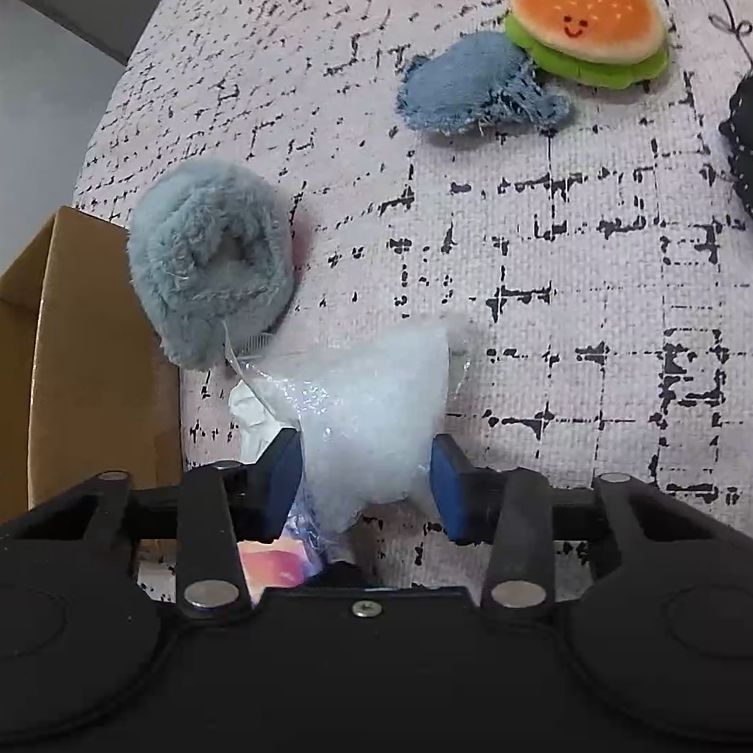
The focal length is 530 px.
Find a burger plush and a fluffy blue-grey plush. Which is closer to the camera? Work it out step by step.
Burger plush: at (582, 20), depth ≈ 15.2 cm
Fluffy blue-grey plush: at (209, 229), depth ≈ 21.7 cm
Depths: 15.2 < 21.7
Answer: burger plush
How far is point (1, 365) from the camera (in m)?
0.337
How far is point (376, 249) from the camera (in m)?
0.217
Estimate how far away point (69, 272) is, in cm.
26.5
